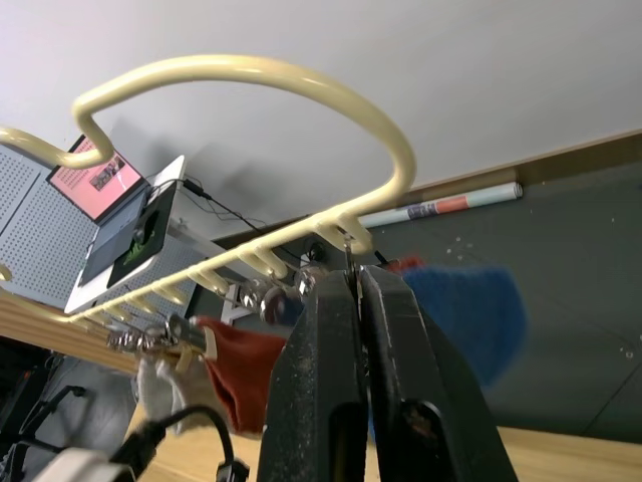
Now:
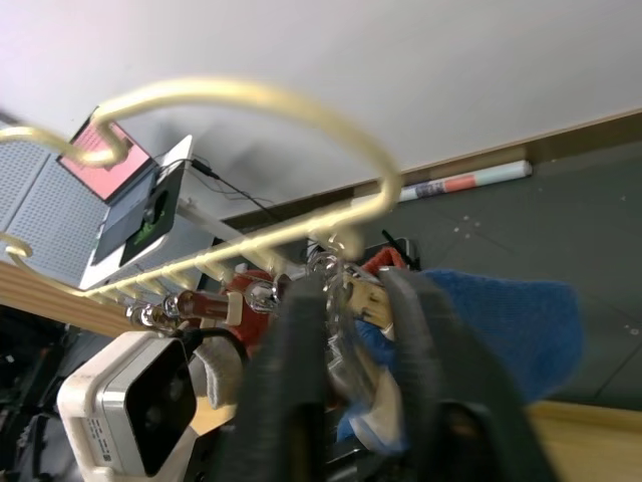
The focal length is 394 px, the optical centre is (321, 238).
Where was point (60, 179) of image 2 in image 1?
[50, 198]
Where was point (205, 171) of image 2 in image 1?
[196, 191]
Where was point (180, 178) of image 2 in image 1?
[171, 198]
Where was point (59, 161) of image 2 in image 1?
[49, 180]
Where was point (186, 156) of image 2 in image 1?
[177, 176]
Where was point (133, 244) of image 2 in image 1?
[122, 265]
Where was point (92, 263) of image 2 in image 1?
[79, 284]
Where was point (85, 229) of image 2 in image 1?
[74, 249]
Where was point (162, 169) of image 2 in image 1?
[153, 189]
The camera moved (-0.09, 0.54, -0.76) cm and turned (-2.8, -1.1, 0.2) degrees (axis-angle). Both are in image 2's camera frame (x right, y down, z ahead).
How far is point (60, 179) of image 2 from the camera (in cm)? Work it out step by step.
Match in image 1: (50, 198)
Lens distortion: small
Without the rotation = (50, 198) rotated by (2.8, 1.1, -0.2) degrees = (59, 180)
Disparity in x = 59 − 60 = -1 px, too small to triangulate
Depth ≈ 137.3 cm
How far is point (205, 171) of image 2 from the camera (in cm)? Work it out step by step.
Match in image 1: (196, 191)
Lens distortion: small
Without the rotation = (196, 191) rotated by (2.8, 1.1, -0.2) degrees = (203, 172)
Disparity in x = 203 − 205 = -2 px, too small to triangulate
Depth ≈ 108.1 cm
